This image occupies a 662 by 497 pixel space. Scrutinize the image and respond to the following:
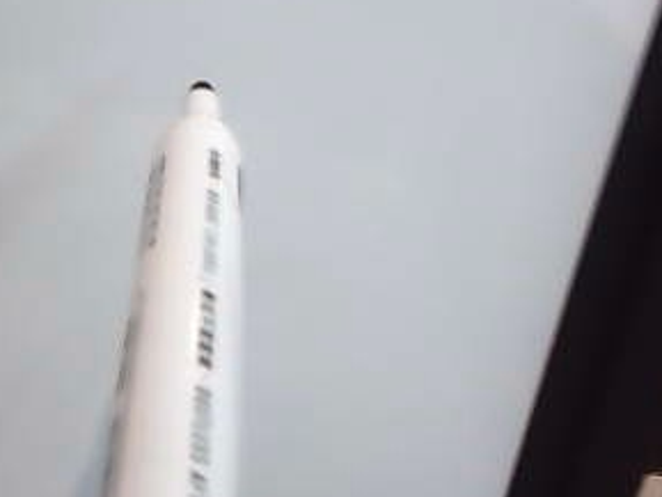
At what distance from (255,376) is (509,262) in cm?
9.2

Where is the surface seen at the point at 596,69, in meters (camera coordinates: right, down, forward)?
(0.076, -0.051, 0.301)

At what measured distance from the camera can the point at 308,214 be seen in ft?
1.06

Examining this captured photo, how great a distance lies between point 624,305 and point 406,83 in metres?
0.10

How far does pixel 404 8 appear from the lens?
29.4 centimetres

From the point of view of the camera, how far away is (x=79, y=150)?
1.036 ft

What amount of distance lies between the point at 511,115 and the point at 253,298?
10.1cm

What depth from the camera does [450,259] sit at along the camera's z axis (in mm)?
331

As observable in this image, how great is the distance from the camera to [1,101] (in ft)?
1.01

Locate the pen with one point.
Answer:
[182,360]

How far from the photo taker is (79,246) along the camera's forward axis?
1.088 feet

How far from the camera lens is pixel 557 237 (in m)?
0.33

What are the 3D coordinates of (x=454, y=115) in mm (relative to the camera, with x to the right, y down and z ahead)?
(37, -39, 309)

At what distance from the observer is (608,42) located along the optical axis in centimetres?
29.7

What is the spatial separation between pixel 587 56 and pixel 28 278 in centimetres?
18.8
